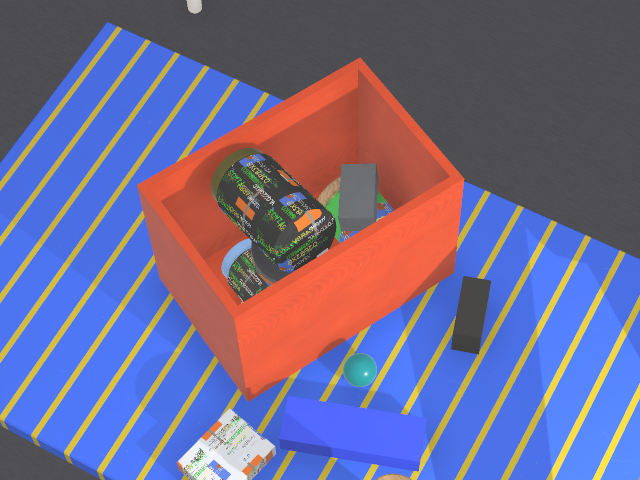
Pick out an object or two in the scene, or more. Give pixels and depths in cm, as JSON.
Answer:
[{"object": "jar", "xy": [272, 209], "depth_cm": 167.5}]

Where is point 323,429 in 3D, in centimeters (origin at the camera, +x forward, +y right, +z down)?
(176.3, 0.4, 21.6)

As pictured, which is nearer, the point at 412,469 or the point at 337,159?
the point at 412,469

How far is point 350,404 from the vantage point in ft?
5.941

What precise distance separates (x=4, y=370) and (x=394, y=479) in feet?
1.679

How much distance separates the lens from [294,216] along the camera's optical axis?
1659 millimetres

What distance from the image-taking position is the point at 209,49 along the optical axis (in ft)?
9.806

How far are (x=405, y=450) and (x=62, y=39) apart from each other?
153.0cm

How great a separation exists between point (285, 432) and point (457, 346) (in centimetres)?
23.3

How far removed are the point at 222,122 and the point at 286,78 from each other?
95.7 cm

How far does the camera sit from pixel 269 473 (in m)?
1.771

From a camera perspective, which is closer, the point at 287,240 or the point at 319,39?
the point at 287,240

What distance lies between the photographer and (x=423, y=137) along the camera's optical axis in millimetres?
1728

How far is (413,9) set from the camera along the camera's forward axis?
3024mm

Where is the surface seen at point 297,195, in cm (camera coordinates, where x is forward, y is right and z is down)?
(168.4, -2.4, -4.8)

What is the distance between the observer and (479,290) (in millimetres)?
1829

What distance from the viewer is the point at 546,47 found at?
2.971m

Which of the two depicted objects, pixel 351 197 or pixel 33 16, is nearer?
pixel 351 197
